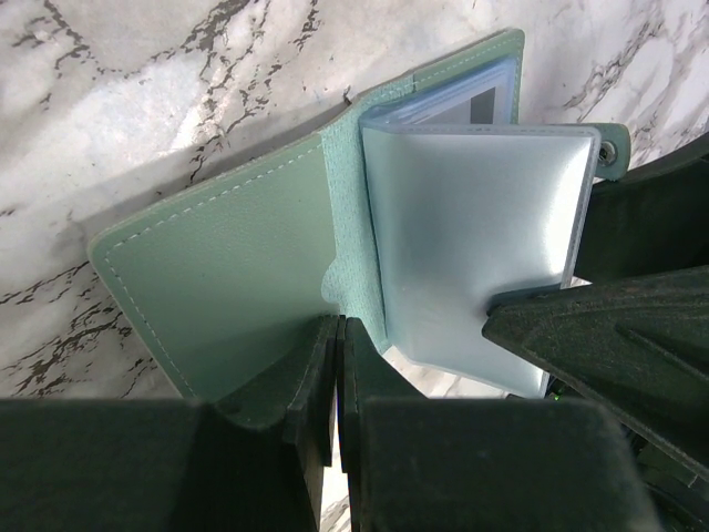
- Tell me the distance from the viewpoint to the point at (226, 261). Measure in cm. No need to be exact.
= 11
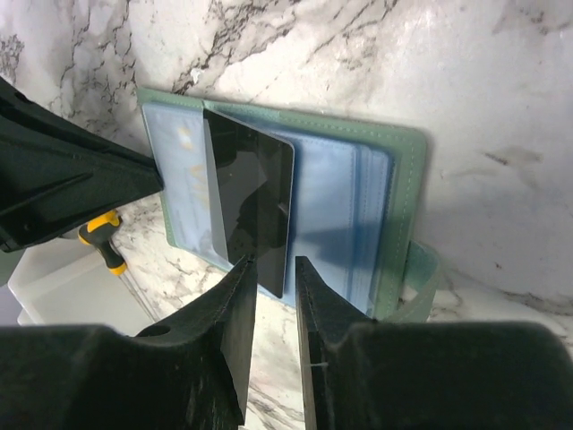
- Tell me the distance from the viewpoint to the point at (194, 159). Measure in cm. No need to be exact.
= 18
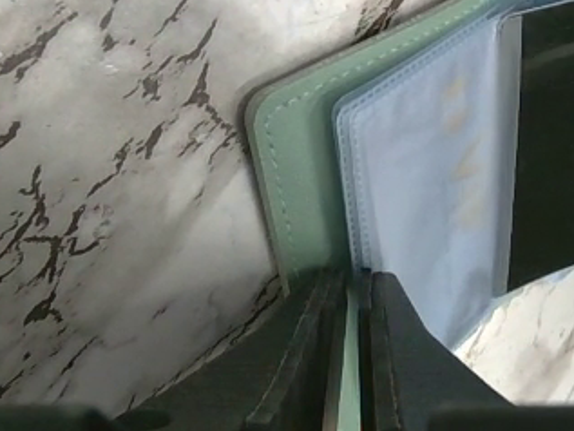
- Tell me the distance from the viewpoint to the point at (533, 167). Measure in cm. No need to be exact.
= 17
